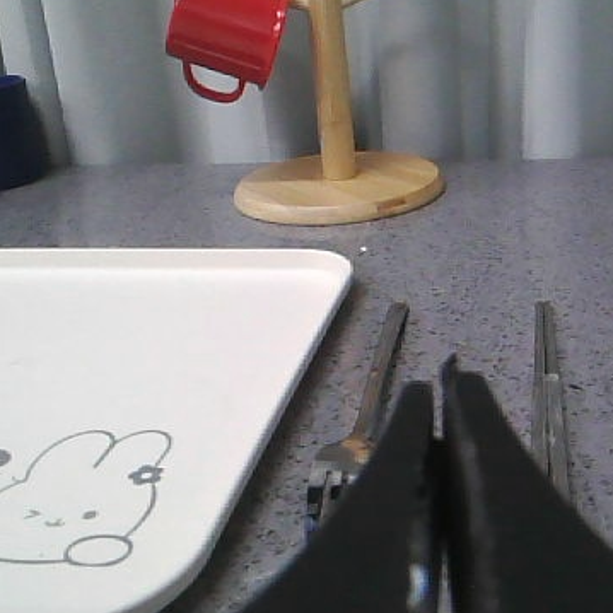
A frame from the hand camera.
Relative to where the gripper currently aims, the fork at x=337, y=461 lies 3.3 centimeters left and 9.6 centimeters down.
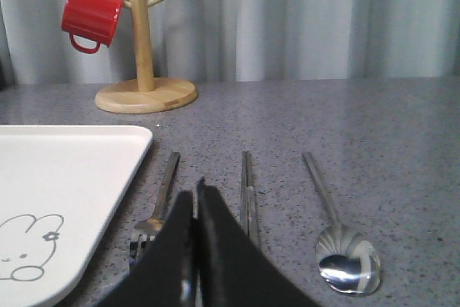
Relative to where the gripper currently aims, the spoon at x=346, y=256 lies 9.0 centimeters right and 10.2 centimeters down.
